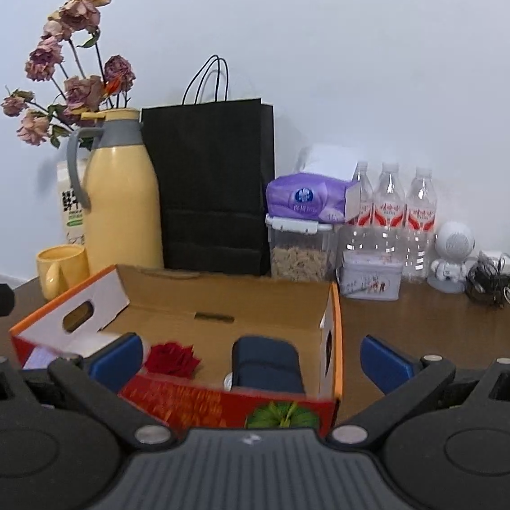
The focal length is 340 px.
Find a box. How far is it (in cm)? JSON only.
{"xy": [302, 248], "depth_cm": 55.4}
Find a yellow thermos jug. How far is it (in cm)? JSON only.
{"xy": [117, 195], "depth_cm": 48.7}
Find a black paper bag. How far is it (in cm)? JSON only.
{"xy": [210, 152], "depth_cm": 56.9}
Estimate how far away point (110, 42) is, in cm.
64.7
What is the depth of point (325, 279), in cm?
56.1
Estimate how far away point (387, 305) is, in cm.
51.8
